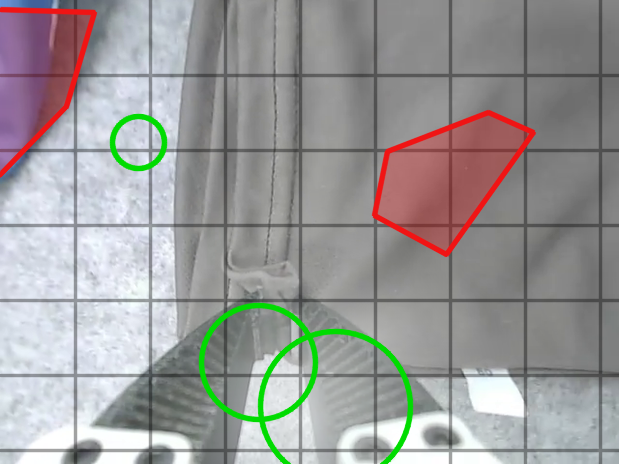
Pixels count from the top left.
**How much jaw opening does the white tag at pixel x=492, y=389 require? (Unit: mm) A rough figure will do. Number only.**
20

